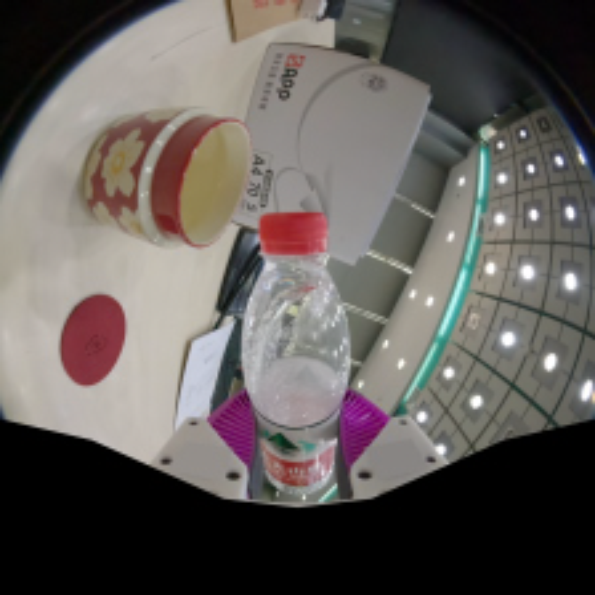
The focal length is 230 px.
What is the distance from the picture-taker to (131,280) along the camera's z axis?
178 mm

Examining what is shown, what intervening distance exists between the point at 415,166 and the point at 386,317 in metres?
3.688

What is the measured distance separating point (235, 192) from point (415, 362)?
3.959 m

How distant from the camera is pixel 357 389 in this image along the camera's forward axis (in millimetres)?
5519

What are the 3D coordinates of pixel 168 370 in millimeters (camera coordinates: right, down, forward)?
(-209, 119, 316)

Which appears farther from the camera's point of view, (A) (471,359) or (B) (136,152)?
(A) (471,359)

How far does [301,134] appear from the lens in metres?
0.243

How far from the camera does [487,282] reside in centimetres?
219.5

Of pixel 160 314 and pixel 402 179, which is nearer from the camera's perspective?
pixel 160 314

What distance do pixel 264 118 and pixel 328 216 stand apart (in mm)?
168

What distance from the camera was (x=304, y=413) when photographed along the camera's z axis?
0.315ft

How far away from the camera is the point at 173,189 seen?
8.2 centimetres

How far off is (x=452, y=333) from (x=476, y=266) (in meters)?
1.009

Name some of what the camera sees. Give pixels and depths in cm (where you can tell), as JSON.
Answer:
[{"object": "red-patterned cup", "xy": [168, 176], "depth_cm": 8.0}, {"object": "clear water bottle", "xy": [296, 341]}, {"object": "red coaster", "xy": [94, 338]}]

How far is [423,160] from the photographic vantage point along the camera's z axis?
3979 millimetres

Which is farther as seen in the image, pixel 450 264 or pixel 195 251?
pixel 450 264

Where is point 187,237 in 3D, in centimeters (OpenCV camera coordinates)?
(-5.7, -3.0, 10.6)

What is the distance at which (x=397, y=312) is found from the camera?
5.008 meters
